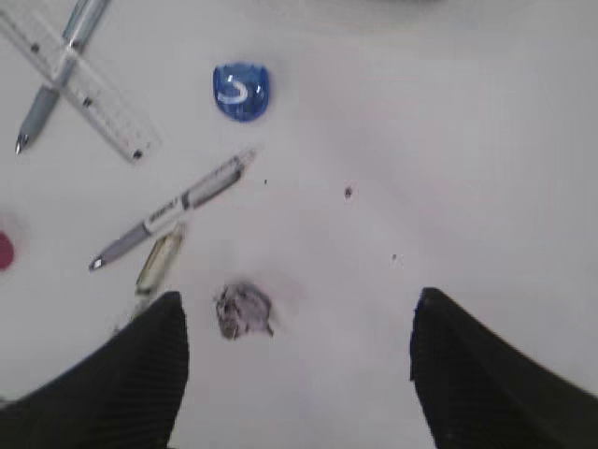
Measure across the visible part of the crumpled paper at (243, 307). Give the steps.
Physical size ≈ 3.9 cm
Edges: (241, 280), (246, 334)
Size in the image = √((246 - 241)² + (334 - 280)²) = 54 px
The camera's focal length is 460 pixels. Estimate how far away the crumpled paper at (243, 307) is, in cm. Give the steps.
Depth = focal length × physical size / size in the image = 460 × 3.9 / 54 = 33.2 cm
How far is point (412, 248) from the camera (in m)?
0.331
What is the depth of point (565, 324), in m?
0.330
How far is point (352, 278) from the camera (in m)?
0.336
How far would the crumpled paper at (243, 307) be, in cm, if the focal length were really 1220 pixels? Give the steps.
Depth = focal length × physical size / size in the image = 1220 × 3.9 / 54 = 88.1 cm
